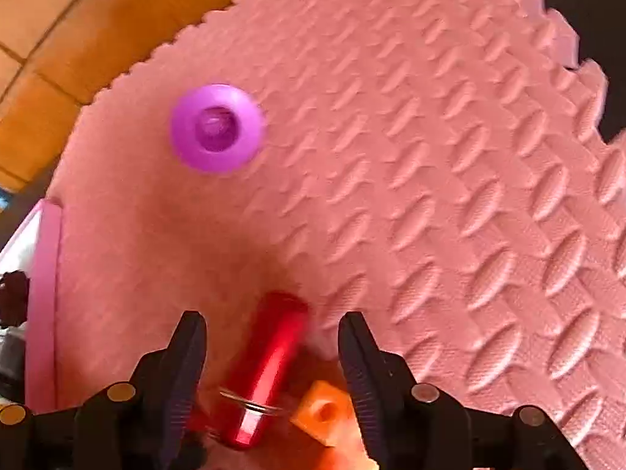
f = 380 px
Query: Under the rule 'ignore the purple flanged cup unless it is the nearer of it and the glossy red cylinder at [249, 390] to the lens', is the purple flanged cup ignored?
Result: Yes
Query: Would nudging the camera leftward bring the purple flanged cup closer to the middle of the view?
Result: Yes
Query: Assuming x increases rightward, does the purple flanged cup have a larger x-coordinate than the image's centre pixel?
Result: No
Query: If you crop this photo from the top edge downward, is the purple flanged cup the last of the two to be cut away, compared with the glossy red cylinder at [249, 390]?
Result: No
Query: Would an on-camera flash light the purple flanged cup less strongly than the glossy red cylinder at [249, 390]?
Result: Yes
